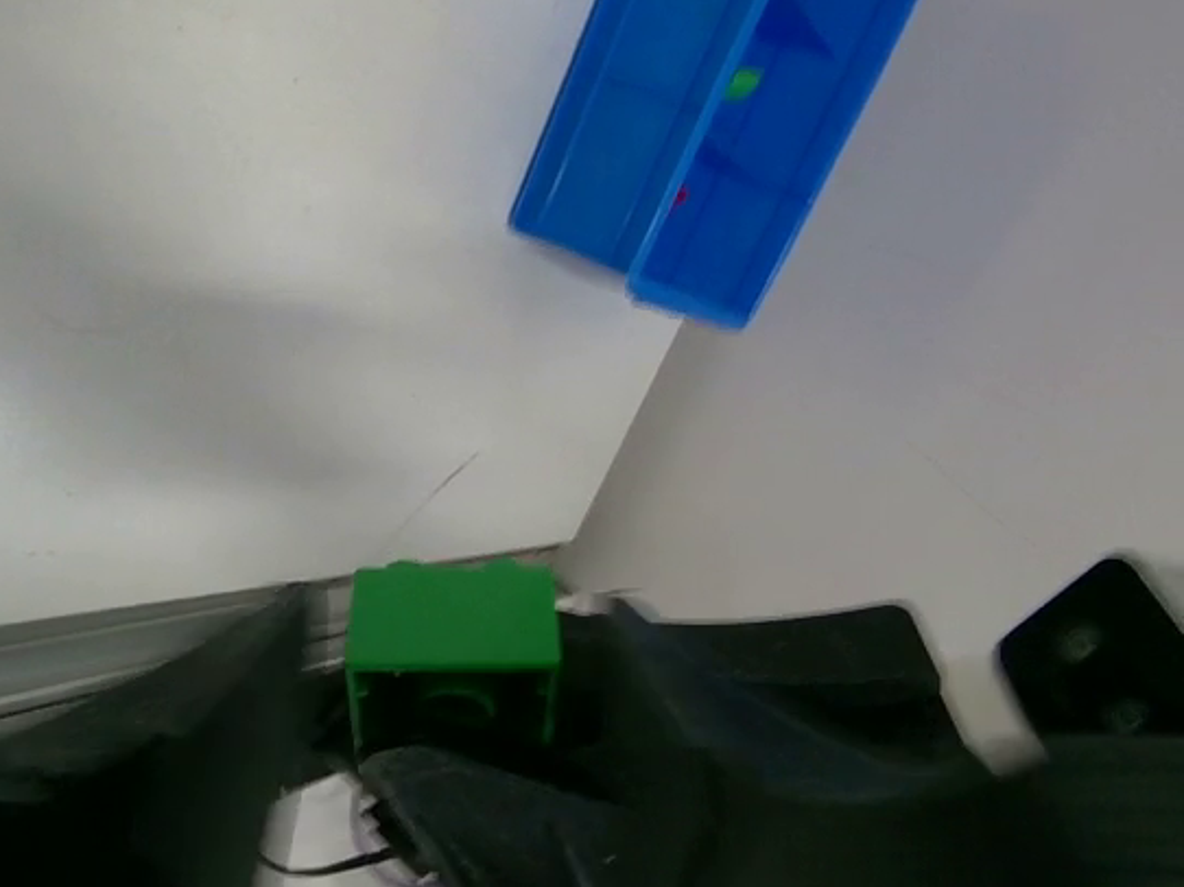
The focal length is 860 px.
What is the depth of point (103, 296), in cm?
30.9
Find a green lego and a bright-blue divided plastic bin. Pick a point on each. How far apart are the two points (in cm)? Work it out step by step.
Green lego: at (453, 649), depth ≈ 14.3 cm
Bright-blue divided plastic bin: at (652, 143), depth ≈ 41.3 cm
Difference in the image plane ≈ 21.8 cm
Depth difference = 41.3 - 14.3 = 27.0 cm
Straight-line distance = √(difference in the image plane² + depth difference²) = √(21.8² + 27.0²) = 34.7 cm
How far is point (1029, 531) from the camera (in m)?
0.611
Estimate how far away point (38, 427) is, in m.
0.316
